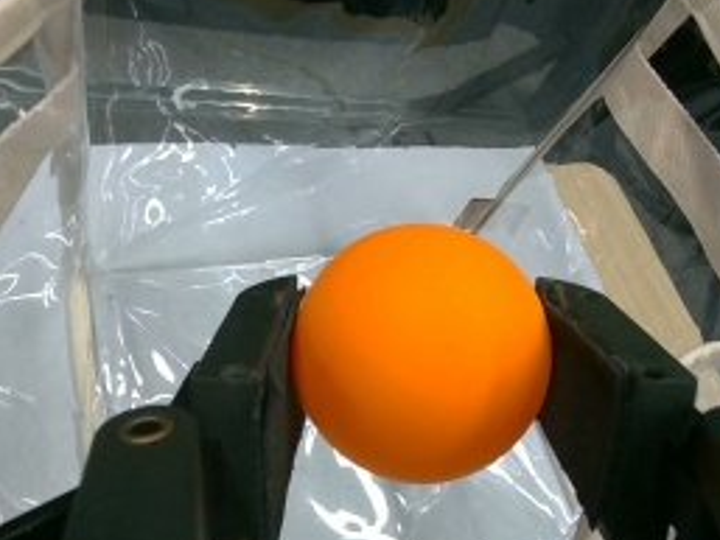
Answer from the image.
camera proximity the point at x=399, y=191 vs the point at x=388, y=507: The point at x=388, y=507
the point at x=121, y=186 depth value: 0.336 meters
the point at x=362, y=222 z distance from camera: 0.390 meters
the point at x=93, y=258 z-depth: 0.317 meters
direct distance the point at x=312, y=454–the point at x=399, y=191: 0.189 meters
the point at x=312, y=454 distance from viewpoint: 0.307 meters
camera-to-point at x=530, y=530 distance: 0.322 meters
